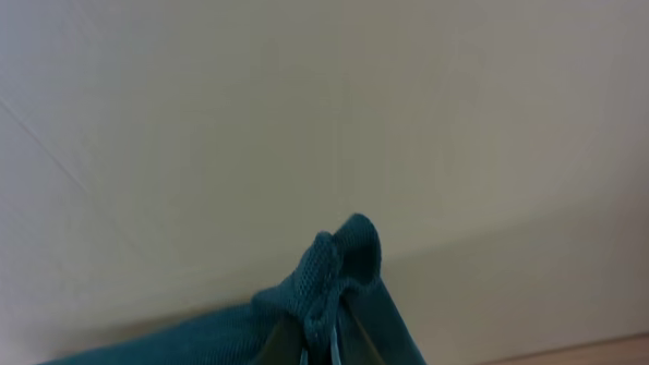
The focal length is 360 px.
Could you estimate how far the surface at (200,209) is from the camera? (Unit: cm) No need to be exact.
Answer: 34
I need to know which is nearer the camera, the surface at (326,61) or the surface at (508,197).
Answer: surface at (326,61)
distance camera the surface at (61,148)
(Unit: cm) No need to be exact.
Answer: 30
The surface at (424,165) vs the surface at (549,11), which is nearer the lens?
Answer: surface at (549,11)
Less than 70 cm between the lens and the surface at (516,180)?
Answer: Yes
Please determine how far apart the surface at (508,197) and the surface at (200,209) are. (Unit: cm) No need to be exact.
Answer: 30
